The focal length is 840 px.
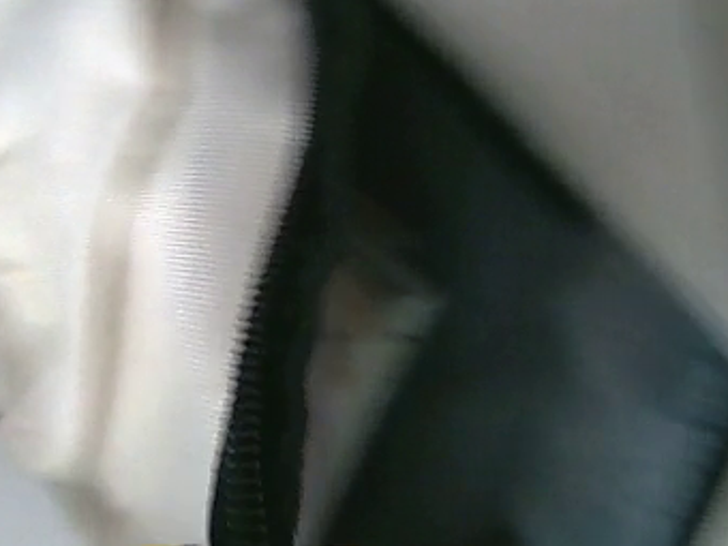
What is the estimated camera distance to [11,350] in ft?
0.907

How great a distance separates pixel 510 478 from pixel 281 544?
12.1cm

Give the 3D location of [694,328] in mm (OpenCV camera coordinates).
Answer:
(62, 11, 169)

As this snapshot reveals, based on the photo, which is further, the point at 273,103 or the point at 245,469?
the point at 273,103

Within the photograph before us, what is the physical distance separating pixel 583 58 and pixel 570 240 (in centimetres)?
3.6

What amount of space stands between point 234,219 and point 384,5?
0.054 meters

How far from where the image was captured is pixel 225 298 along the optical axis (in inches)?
7.24

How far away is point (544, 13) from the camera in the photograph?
0.558ft

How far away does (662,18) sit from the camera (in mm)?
166

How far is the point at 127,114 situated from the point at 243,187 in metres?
0.040

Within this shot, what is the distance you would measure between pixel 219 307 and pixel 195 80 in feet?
0.164

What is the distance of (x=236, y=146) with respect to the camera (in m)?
0.176

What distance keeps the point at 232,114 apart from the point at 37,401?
6.03 inches

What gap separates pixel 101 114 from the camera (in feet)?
0.658

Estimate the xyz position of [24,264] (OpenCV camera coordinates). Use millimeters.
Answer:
(-105, -3, 249)

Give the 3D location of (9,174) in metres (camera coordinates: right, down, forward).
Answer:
(-0.106, -0.030, 0.241)

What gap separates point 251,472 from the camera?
0.089m

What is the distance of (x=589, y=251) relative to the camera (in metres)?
0.178

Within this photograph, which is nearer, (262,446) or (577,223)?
(262,446)

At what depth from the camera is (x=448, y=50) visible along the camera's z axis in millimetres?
178
